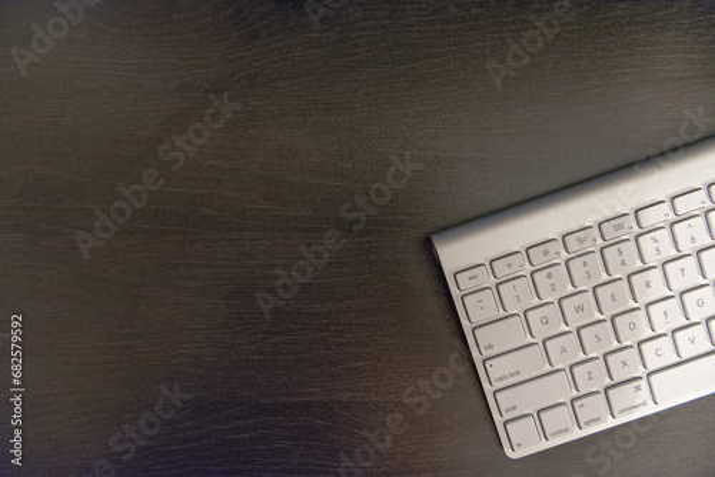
depth to the keyboard key at <534, 394> ... 495 millimeters
the point at <492, 270> camera depth ... 490 millimeters
depth of the point at <426, 372> ... 506 millimeters
